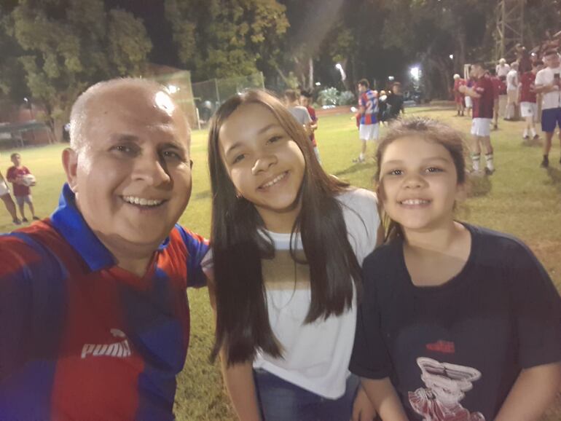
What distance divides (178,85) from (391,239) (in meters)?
29.2

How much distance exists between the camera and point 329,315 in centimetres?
189

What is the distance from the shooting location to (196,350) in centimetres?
376

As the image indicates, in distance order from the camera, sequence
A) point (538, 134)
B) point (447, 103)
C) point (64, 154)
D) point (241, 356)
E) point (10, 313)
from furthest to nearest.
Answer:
point (447, 103) → point (538, 134) → point (241, 356) → point (64, 154) → point (10, 313)

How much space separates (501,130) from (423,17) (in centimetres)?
2340

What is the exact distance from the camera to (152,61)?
34.4m

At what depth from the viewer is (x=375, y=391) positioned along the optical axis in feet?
5.79

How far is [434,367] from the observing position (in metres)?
1.61

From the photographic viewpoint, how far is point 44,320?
4.46 ft

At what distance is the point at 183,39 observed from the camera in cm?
3272

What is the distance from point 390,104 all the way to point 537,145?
4.20m

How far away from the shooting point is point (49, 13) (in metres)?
29.2

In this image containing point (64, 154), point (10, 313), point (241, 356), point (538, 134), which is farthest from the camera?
point (538, 134)

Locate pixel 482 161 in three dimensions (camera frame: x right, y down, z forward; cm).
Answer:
(445, -108, 962)

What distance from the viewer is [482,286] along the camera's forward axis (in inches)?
60.7

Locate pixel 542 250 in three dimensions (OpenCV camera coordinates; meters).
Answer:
(2.87, 0.44, 4.79)

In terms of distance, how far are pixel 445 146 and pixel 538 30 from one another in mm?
31727

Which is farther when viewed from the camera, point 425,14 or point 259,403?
point 425,14

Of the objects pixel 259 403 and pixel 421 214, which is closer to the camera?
pixel 421 214

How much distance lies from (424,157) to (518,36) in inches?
1071

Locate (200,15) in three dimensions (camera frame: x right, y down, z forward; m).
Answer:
(-6.12, -14.96, 33.53)

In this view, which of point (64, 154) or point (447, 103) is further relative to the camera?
point (447, 103)

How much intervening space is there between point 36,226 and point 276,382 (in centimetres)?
121
